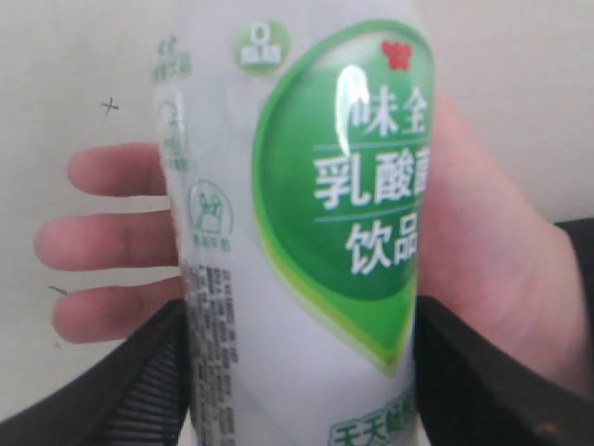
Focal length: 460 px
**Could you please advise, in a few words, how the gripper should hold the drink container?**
Gently around its sides, without squeezing.

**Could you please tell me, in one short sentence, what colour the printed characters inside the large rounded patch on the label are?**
The characters are white.

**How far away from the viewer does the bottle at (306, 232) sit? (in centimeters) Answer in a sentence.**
Looking through the camera, the bottle at (306, 232) is about 8.3 cm away.

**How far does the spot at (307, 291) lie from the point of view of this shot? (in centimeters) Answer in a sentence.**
From where the picture was taken, the spot at (307, 291) is about 8.5 cm away.

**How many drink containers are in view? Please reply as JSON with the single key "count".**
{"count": 1}

